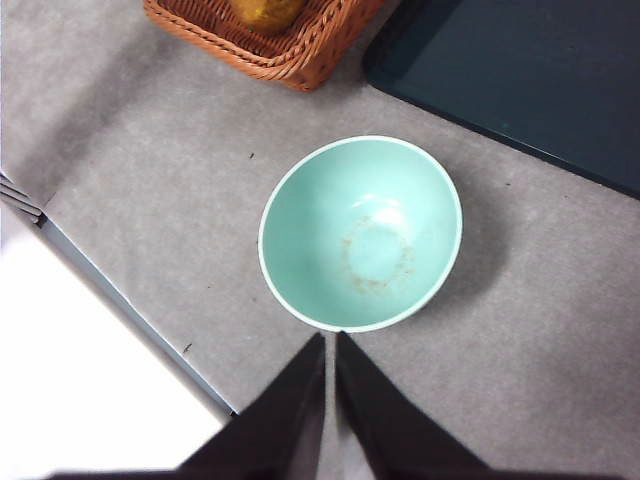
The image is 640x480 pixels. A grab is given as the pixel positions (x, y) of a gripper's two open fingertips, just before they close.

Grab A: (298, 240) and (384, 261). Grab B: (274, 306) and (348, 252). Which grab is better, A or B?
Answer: B

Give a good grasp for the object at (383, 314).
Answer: [[366, 240], [380, 131]]

